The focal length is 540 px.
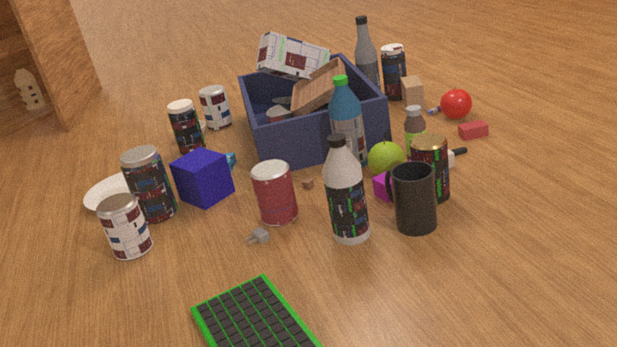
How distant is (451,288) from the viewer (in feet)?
2.626

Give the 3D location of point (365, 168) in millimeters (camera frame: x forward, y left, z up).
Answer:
(1164, -124, 11)

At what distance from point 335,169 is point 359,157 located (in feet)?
0.942

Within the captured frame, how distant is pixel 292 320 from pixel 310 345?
0.191 feet

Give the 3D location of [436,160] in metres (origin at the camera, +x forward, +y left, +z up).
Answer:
(0.948, -0.225, 0.022)

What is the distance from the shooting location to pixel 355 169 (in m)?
0.879

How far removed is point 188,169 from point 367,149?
0.400m

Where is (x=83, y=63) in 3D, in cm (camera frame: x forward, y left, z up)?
(191.5, 79.6, 38.9)

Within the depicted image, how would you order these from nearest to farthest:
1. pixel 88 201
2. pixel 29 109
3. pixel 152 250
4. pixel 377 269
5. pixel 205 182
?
pixel 377 269, pixel 152 250, pixel 205 182, pixel 88 201, pixel 29 109

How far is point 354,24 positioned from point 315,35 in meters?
0.180

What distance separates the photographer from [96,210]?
976 millimetres

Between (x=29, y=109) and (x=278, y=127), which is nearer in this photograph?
(x=278, y=127)

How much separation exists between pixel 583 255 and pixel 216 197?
2.270 ft

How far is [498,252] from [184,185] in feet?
2.074

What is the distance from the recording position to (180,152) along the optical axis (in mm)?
1386

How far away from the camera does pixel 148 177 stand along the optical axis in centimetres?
105.9

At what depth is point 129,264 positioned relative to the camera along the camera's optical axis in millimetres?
1002

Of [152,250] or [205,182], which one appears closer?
[152,250]

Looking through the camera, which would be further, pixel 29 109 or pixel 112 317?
pixel 29 109

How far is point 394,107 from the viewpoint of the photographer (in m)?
1.423

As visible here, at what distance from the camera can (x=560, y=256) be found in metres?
0.821

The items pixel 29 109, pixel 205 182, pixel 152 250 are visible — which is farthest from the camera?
pixel 29 109

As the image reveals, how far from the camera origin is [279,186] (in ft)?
3.219
